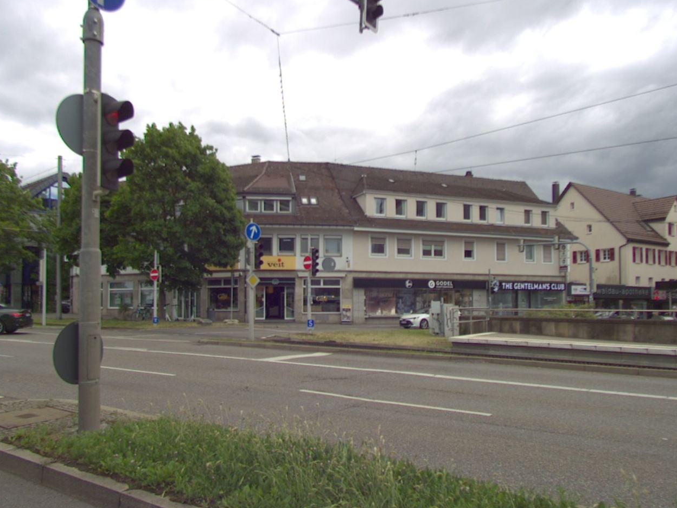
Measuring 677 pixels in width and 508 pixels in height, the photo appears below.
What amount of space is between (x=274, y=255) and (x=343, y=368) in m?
25.9

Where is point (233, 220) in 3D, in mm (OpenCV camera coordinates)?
(-5945, -1854, 30348)

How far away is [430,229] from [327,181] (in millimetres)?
8931

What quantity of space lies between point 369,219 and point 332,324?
26.1 feet

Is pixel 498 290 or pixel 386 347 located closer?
pixel 386 347

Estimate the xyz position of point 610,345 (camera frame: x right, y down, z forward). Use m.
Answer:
(7.87, 2.60, 16.09)

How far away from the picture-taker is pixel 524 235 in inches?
1749

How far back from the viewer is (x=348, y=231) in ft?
125

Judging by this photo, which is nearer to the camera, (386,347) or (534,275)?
(386,347)

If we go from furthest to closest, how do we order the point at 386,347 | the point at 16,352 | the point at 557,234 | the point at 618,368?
the point at 557,234, the point at 386,347, the point at 16,352, the point at 618,368

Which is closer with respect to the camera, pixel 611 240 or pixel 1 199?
pixel 1 199

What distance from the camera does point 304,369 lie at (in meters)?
12.3

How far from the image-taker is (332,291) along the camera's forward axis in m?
38.4

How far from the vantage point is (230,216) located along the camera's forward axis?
30.6 metres

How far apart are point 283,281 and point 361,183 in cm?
1104

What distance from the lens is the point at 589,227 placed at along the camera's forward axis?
5454cm

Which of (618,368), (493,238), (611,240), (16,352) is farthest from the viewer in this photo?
(611,240)

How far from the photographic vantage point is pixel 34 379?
1044cm

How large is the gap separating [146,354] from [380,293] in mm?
26510

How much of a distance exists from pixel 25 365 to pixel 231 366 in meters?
5.19

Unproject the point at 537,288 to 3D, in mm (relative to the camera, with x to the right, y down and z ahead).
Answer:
(16018, 2744, 44617)

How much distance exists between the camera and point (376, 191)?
136 feet

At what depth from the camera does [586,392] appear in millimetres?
9199
